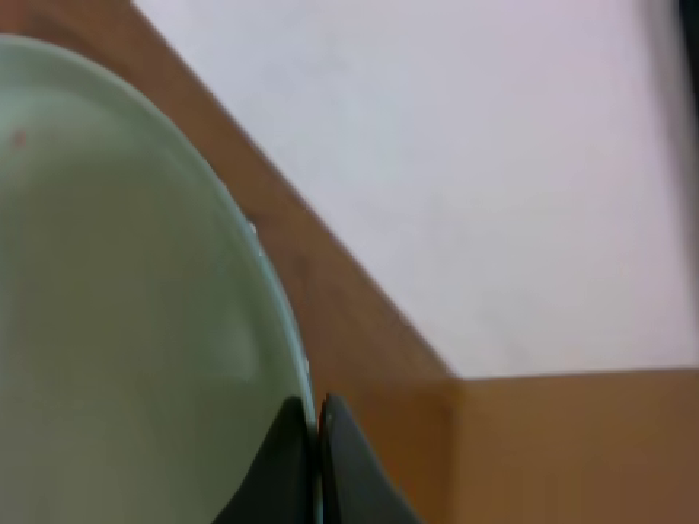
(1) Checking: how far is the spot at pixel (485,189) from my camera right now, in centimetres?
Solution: 54.1 cm
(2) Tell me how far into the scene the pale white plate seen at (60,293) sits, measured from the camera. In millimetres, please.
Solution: 123 mm
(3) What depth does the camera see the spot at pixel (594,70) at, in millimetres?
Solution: 419 mm
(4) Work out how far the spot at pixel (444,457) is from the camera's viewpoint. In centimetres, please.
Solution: 80.0 cm
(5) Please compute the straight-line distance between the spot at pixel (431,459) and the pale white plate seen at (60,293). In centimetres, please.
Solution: 73.0 cm
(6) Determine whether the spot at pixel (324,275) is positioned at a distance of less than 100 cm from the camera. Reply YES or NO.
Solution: YES
